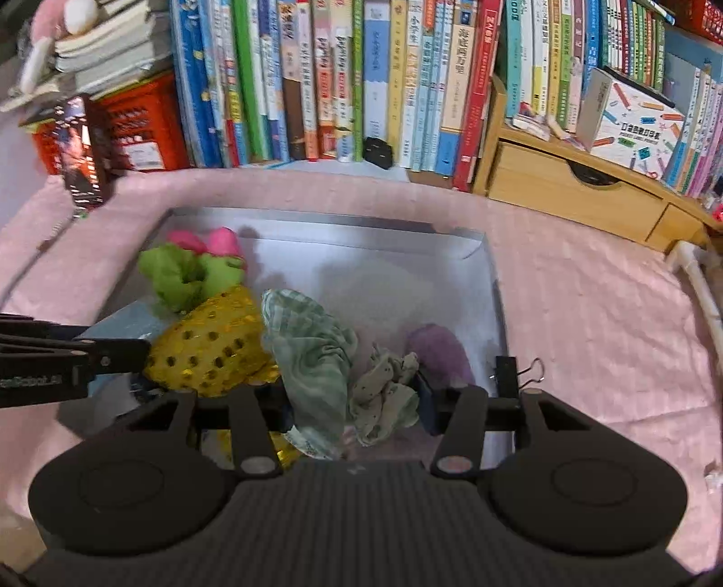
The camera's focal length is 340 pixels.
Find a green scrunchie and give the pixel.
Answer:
[176, 275]
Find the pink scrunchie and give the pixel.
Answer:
[217, 241]
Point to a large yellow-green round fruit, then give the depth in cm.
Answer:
There isn't a large yellow-green round fruit in this view.
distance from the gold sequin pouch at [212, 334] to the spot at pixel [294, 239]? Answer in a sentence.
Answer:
The spot at pixel [294, 239] lies at a distance from the gold sequin pouch at [212, 334] of about 13.7 centimeters.
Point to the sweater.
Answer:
I don't see the sweater anywhere in the frame.
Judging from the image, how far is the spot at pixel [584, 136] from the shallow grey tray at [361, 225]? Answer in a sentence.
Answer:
Between the spot at pixel [584, 136] and the shallow grey tray at [361, 225], the distance is 27.9 centimeters.
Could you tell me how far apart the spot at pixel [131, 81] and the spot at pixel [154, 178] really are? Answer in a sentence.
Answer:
The segment joining the spot at pixel [131, 81] and the spot at pixel [154, 178] has a length of 14.1 centimeters.
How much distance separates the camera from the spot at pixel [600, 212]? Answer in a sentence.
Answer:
The spot at pixel [600, 212] sits 30.8 centimeters from the camera.
